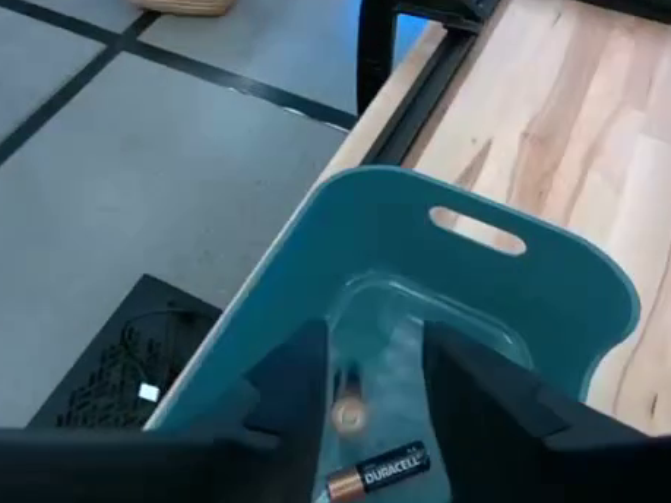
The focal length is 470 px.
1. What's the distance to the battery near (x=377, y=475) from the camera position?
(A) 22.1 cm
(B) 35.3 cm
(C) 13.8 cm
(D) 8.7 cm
A
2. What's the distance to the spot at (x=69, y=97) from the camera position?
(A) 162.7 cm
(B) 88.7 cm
A
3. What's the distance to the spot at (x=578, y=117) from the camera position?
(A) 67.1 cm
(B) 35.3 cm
B
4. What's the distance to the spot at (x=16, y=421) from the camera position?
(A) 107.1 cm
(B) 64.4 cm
A
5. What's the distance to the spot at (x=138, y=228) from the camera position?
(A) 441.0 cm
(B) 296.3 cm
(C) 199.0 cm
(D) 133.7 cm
D
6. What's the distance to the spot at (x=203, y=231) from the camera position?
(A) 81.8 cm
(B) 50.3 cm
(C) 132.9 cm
C
